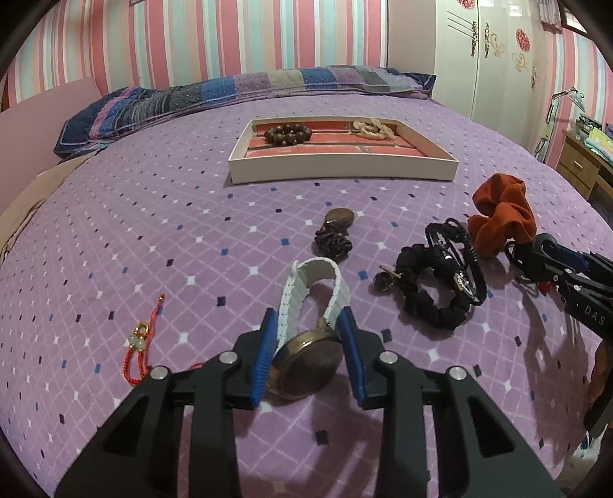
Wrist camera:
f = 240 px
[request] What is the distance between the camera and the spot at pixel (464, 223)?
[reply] 222 mm from the camera.
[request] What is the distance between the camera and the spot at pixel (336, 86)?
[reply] 960 mm from the camera.
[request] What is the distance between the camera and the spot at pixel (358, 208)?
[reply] 242 mm from the camera.
